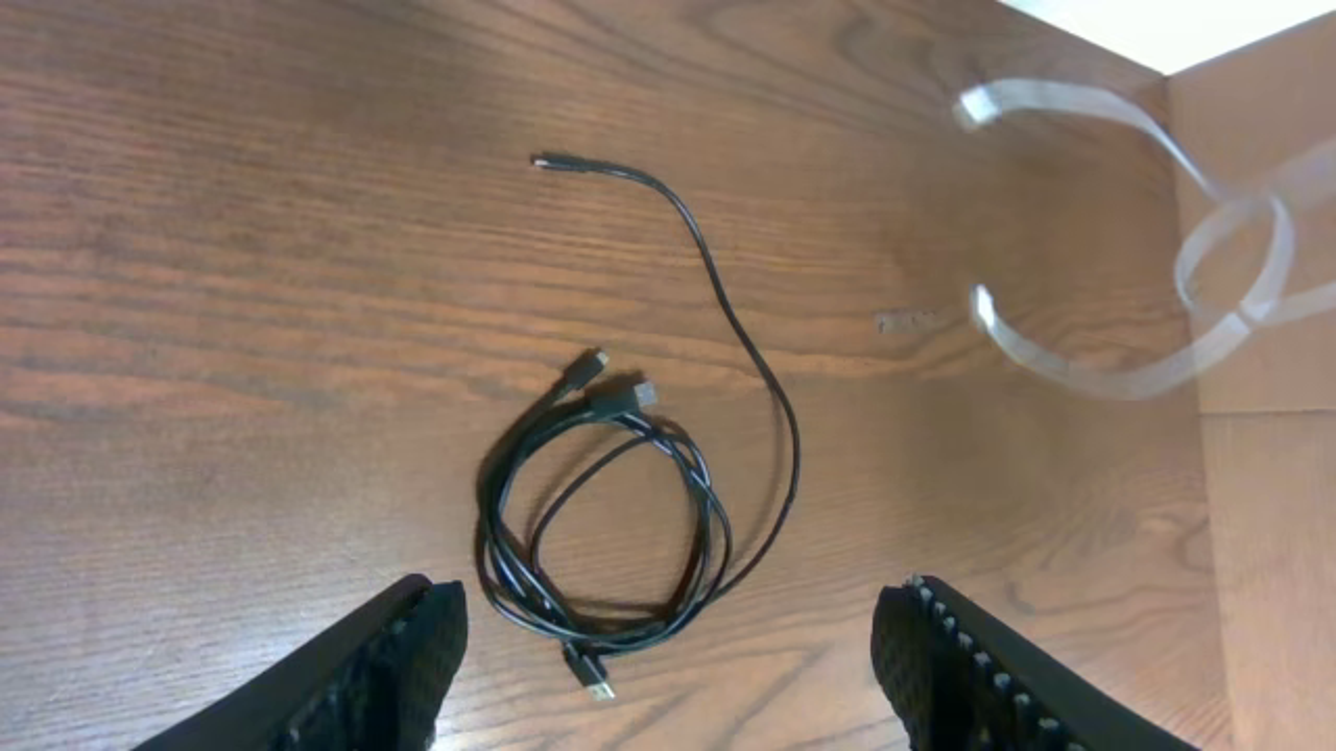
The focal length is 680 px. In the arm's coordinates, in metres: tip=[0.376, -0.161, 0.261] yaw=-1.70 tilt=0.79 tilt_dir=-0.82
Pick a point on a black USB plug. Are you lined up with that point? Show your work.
Black USB plug: at (587, 666)
Where the gripper would land if lowered vertically: (363, 506)
Gap right in the image ≈ 0.114 m
Gap up in the image ≈ -0.087 m
Image right, in the arm's axes = (cos(yaw), sin(yaw)) = (cos(-1.70), sin(-1.70)) = (-0.129, -0.992)
Image up, in the arm's axes = (-sin(yaw), cos(yaw)) = (0.992, -0.129)
Move = gap right · image right + gap up · image up = 0.114 · (-0.129, -0.992) + (-0.087) · (0.992, -0.129) = (-0.101, -0.102) m
Target = tip + move = (0.376, -0.161) + (-0.101, -0.102) = (0.275, -0.263) m
Distance to move = √((-0.101)² + (-0.102)²) = 0.144 m
Lined up (within 0.02 m)? 0.144 ≥ 0.02, so no
